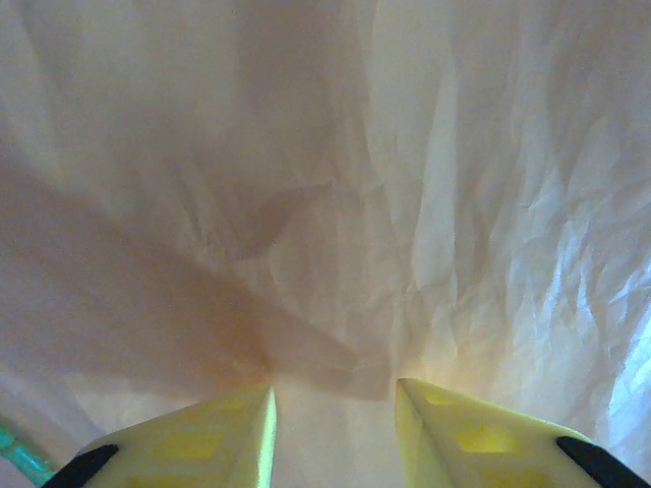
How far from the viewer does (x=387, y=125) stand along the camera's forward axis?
0.066 meters

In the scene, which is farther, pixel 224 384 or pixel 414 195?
pixel 224 384

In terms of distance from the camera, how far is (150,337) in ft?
0.298

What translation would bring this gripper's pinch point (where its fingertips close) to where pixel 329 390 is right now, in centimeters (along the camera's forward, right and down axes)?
(0.5, -0.2, 0.0)

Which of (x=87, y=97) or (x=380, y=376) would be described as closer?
(x=87, y=97)

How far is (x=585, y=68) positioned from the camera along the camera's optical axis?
6.1cm

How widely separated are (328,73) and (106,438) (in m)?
0.071

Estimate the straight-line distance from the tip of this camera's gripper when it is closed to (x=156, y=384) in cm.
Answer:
4.5

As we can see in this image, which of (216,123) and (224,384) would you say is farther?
(224,384)

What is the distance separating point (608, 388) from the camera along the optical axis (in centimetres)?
9.4

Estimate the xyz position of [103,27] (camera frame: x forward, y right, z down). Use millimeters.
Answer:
(60, -35, -33)

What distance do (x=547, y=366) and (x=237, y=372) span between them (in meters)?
0.073

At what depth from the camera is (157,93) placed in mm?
65

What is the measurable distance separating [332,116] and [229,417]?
0.187 feet

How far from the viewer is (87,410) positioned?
10.5 centimetres

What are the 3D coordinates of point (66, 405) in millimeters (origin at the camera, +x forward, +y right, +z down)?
(104, -69, 43)

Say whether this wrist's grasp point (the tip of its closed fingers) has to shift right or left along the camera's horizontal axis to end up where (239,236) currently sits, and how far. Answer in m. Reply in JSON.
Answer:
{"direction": "left", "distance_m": 0.019}

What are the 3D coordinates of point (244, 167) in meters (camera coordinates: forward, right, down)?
(0.070, -0.015, -0.014)

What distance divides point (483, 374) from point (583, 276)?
0.032 metres

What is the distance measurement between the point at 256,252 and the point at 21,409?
85 mm

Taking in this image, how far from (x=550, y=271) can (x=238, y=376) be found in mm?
74

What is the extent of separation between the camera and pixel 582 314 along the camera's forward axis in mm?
84

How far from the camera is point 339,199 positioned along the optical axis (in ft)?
0.239

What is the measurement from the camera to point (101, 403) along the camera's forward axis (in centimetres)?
10.3

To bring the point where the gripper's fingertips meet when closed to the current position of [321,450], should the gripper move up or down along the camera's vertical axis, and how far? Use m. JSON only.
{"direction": "down", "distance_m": 0.021}
